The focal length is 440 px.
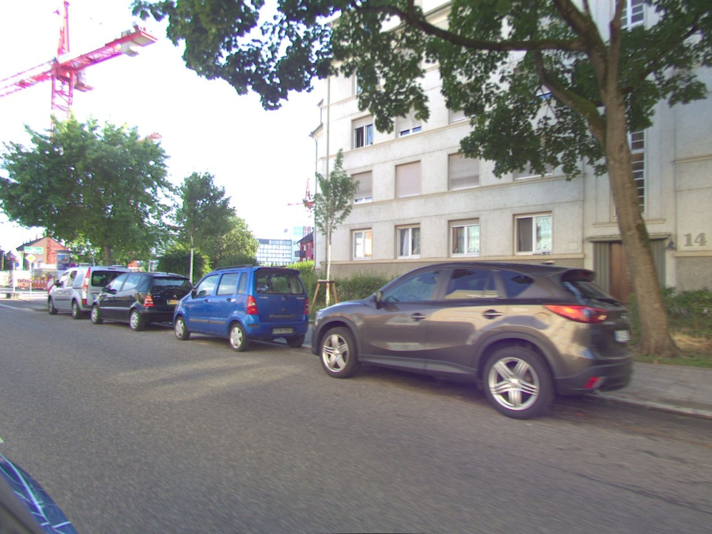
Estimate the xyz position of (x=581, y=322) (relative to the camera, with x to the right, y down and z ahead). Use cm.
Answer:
(221, 53, 423)

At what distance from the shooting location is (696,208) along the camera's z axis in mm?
13790

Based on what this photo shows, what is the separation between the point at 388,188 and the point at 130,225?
14.6m

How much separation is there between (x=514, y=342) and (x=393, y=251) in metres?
18.0

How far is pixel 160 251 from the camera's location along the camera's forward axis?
2896 centimetres

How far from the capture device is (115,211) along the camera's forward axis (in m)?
26.2

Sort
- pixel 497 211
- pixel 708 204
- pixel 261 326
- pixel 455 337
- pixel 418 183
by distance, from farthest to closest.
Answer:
pixel 418 183
pixel 497 211
pixel 708 204
pixel 261 326
pixel 455 337

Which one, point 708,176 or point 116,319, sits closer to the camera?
point 116,319

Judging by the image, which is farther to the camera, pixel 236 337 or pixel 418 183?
pixel 418 183

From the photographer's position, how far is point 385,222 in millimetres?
22890

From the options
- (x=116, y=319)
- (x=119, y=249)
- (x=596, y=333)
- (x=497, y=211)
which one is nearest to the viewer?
(x=596, y=333)

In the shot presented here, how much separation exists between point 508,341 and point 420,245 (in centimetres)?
1692

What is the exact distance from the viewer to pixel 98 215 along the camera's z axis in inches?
1019

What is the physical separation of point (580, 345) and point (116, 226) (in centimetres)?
2653

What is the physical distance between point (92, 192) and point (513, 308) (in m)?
27.7

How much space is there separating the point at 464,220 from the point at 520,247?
2.74 meters

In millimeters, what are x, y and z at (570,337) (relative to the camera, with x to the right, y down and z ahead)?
(2101, 665, 4246)

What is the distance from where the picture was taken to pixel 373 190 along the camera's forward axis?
77.3 ft

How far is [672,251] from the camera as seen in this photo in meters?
14.2

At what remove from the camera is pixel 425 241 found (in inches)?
831

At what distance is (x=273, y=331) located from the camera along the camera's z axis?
29.0ft

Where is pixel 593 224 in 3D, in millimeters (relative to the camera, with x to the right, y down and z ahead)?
(8828, -1553, 16036)

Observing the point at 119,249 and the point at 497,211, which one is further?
the point at 119,249
